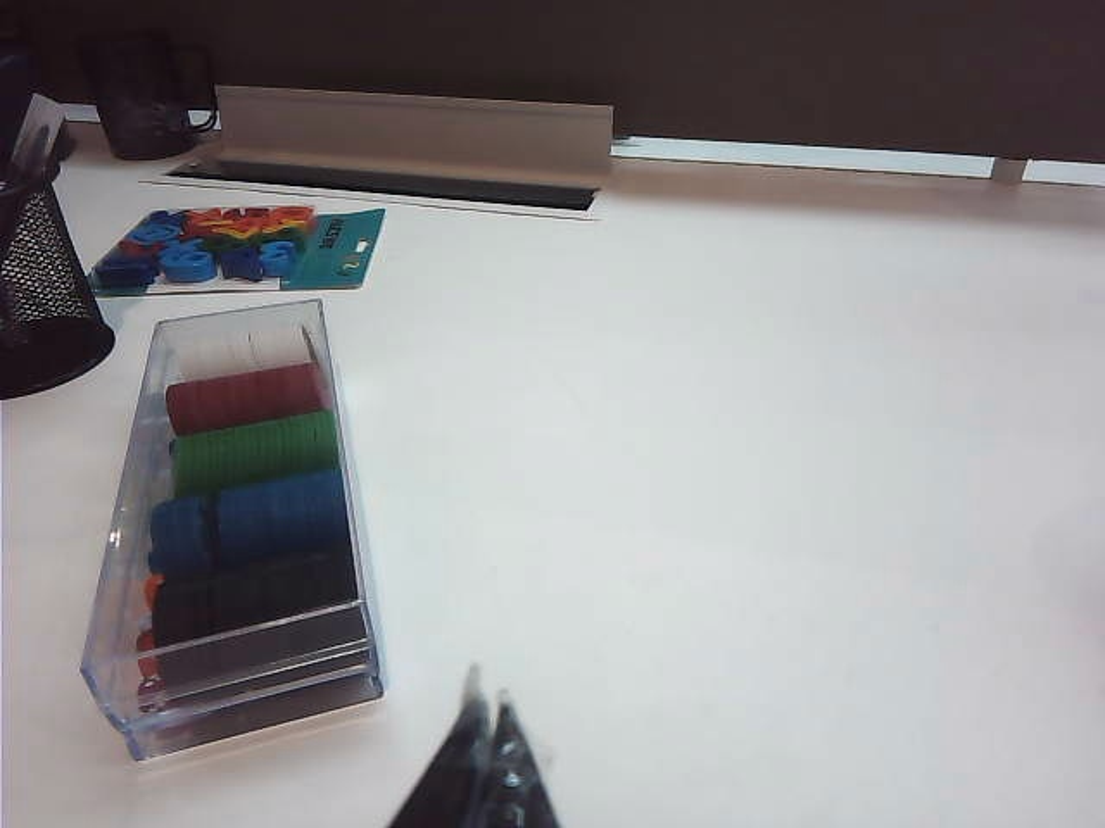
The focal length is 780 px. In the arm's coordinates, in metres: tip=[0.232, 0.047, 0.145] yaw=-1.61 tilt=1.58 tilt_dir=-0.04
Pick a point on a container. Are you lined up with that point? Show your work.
Container: pixel (44, 294)
Spot straight below the gripper: below the picture
Error right in the picture ≈ -0.256 m
Error up in the picture ≈ 0.295 m
Picture right, in the arm's axes = (cos(yaw), sin(yaw)) = (cos(-1.61), sin(-1.61)) = (-0.039, -0.999)
Picture up, in the arm's axes = (-sin(yaw), cos(yaw)) = (0.999, -0.039)
Move = error right * picture right + error up * picture up = -0.256 * (-0.039, -0.999) + 0.295 * (0.999, -0.039) = (0.305, 0.244) m
Target = tip + move = (0.232, 0.047) + (0.305, 0.244) = (0.537, 0.291) m
Length of the move = sqrt(0.305^2 + 0.244^2) = 0.391 m
Lined up (within 0.02 m)? 0.391 >= 0.02, so no
